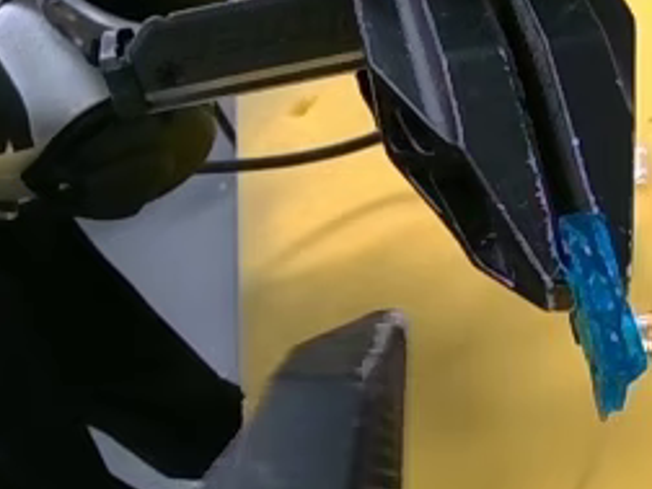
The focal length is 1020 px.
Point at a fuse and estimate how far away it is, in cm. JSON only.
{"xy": [596, 298], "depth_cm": 10.4}
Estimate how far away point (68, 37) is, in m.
0.316
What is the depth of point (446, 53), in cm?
12.5
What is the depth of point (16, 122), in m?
0.321
